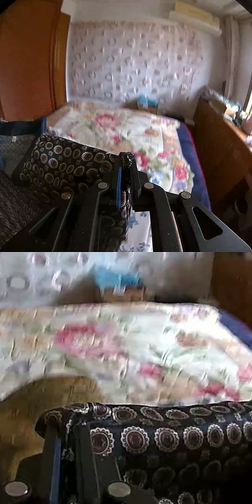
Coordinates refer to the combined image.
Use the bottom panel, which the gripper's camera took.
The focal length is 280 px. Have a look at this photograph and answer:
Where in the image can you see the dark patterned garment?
[191, 443]

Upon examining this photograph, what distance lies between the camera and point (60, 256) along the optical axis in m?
1.782

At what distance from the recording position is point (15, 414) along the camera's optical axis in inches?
11.74

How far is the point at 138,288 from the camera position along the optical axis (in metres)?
1.872

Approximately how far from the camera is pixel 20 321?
117.4 cm

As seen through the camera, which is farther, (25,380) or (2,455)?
(25,380)

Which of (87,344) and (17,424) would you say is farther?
(87,344)

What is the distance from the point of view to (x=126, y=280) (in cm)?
192.1

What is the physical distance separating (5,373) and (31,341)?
0.224 meters

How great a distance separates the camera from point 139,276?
2.039 meters

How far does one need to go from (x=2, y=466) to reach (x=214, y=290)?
2334 mm

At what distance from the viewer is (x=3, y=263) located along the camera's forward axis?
65.56 inches

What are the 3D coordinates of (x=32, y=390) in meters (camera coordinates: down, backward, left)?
(0.016, -0.321, 0.108)

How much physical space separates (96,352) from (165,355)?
0.865 feet

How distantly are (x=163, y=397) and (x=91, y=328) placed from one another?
0.504 meters

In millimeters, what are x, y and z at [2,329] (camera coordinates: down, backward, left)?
(-200, -1086, 505)

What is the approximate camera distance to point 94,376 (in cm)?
91.9

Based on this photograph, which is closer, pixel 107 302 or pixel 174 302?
pixel 107 302
